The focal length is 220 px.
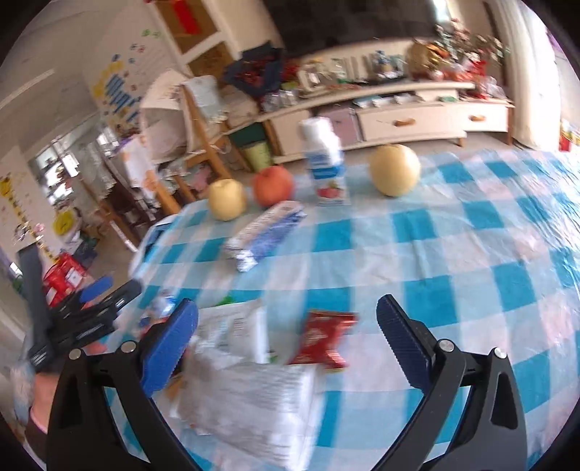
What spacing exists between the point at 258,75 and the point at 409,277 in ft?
4.847

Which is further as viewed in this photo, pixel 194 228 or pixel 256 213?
pixel 194 228

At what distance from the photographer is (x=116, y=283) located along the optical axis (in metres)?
1.510

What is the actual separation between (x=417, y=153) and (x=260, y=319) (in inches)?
55.09

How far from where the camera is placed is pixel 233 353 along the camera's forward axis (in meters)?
0.195

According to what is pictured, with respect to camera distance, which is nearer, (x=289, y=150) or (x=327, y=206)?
(x=327, y=206)

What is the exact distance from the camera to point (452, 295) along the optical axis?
17.9cm

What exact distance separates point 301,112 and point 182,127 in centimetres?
80.5

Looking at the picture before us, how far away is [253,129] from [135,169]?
886 mm

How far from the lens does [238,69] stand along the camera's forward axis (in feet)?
3.939

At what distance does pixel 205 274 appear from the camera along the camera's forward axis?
0.355 metres

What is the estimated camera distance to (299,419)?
0.410 ft

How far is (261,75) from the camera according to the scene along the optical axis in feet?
3.771

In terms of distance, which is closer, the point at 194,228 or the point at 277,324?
the point at 277,324

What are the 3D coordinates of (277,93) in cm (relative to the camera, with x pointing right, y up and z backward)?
(-6.1, 93.3, -122.7)

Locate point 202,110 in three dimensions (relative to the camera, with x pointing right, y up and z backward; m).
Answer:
(-0.537, 0.806, -1.176)

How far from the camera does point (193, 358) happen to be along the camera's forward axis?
184mm

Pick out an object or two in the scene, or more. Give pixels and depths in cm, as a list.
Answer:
- small red packet [323, 341]: 17.9 cm
- white wrapper [236, 330]: 21.1 cm
- crumpled white bag [254, 399]: 13.9 cm
